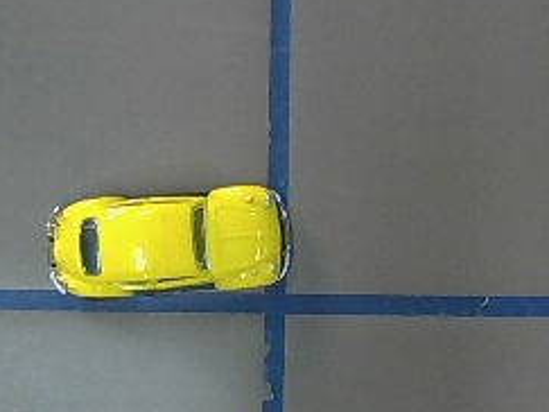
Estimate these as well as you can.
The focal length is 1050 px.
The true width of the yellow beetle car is 0.043 meters.
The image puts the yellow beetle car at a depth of 0.465 meters.
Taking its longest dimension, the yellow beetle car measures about 0.111 meters.
